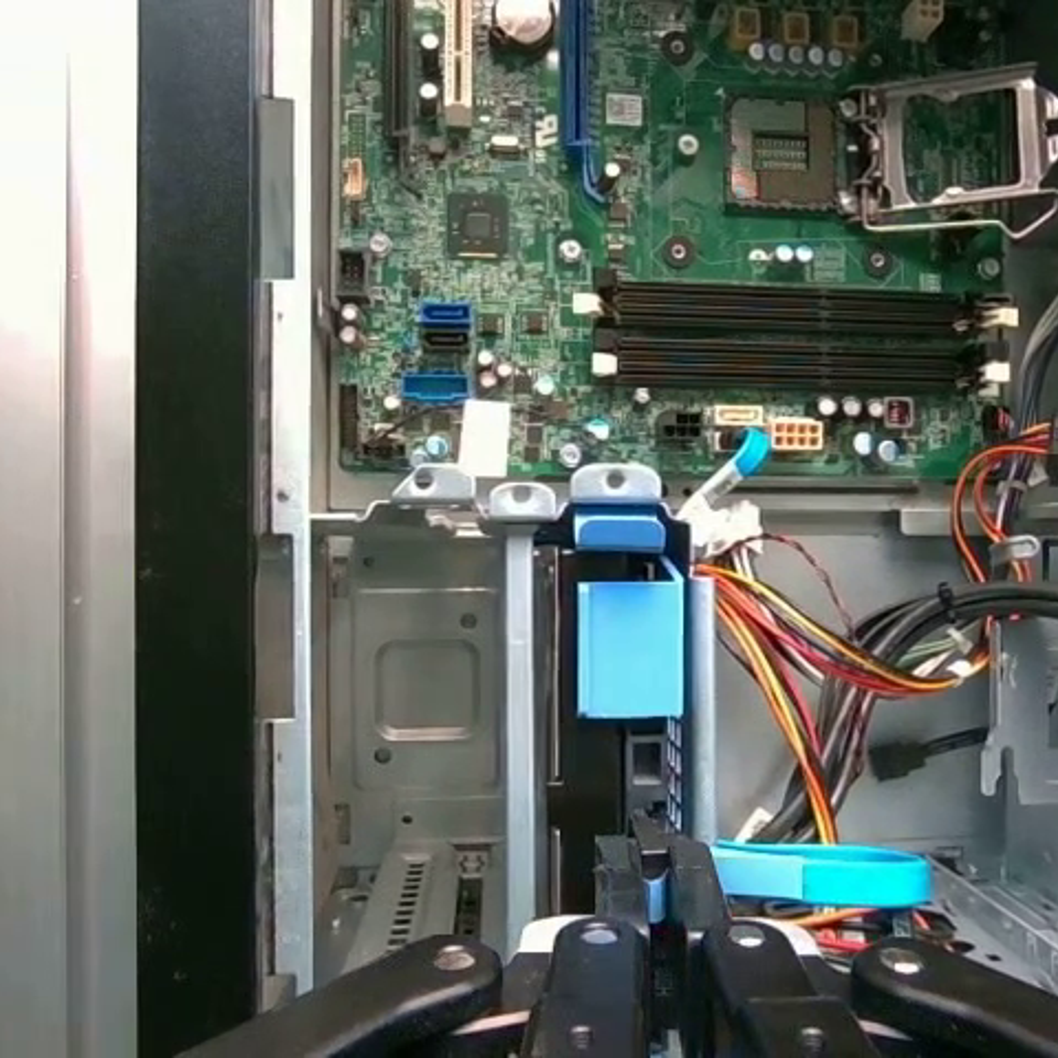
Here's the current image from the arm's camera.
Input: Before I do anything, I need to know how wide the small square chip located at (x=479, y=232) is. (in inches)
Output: I'd estimate 0.8 inches.
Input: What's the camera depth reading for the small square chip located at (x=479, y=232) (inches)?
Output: I'd say 12.0 inches.
